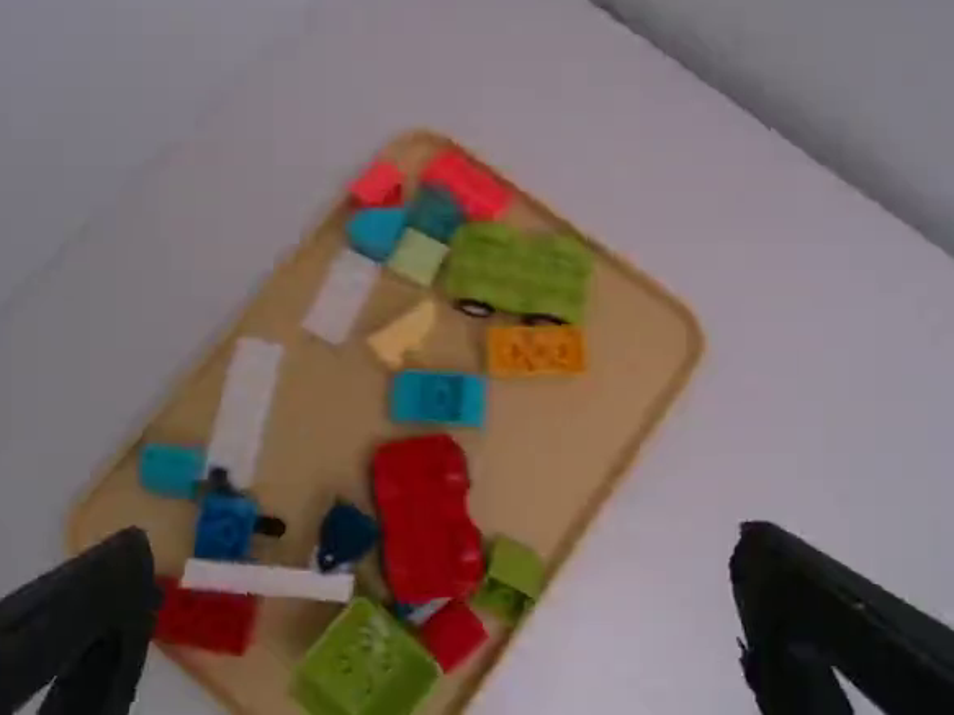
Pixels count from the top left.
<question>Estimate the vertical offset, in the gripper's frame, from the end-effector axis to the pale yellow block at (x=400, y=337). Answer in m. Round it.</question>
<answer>0.11m down.</answer>
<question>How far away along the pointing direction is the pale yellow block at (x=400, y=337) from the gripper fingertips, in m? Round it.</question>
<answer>0.29m.</answer>
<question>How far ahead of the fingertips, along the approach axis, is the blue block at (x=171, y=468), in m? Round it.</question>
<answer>0.24m.</answer>
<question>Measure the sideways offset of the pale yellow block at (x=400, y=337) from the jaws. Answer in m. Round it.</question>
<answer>0.03m to the left.</answer>
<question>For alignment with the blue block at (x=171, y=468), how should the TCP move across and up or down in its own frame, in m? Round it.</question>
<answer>0.17m to the left, 0.18m down.</answer>
